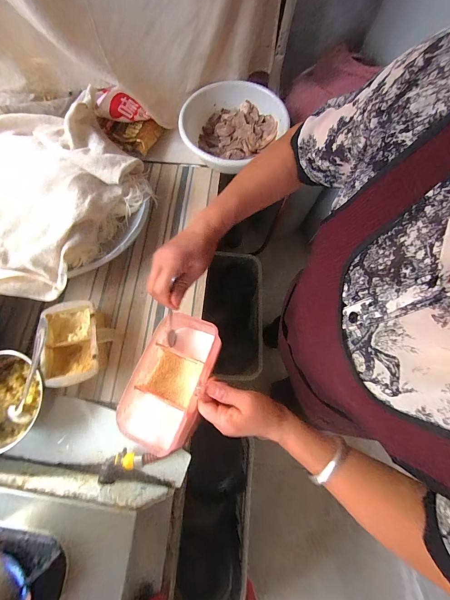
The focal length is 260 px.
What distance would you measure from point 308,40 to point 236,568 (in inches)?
62.36

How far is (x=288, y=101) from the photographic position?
28.05 inches

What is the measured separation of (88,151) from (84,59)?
20.8cm

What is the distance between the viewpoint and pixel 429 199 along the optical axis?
0.190 metres

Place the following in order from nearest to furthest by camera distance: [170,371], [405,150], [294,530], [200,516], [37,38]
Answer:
[405,150]
[170,371]
[37,38]
[200,516]
[294,530]

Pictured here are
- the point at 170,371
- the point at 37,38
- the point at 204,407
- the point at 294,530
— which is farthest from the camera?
the point at 294,530

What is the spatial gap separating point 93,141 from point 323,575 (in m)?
1.667

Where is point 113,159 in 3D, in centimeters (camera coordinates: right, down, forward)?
(-22.9, -29.1, 48.9)

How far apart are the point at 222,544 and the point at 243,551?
2.61 inches

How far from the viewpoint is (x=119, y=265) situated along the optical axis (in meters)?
0.568

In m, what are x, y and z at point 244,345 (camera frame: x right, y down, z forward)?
(0.065, 0.156, 0.984)

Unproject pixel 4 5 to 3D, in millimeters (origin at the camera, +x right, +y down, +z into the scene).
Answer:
(-450, -602, 440)

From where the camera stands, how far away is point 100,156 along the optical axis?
48.3 centimetres

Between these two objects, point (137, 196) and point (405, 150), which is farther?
point (137, 196)

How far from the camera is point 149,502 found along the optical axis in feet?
1.415

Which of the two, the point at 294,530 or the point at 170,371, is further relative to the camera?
the point at 294,530

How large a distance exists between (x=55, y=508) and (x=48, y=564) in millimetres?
59

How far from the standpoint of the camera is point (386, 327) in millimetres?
239

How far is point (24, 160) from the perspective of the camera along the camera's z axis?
502 millimetres

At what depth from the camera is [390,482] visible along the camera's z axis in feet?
1.093

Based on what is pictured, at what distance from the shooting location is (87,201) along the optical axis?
472 mm

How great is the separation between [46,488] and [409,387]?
0.517 meters

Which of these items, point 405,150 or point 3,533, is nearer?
point 405,150
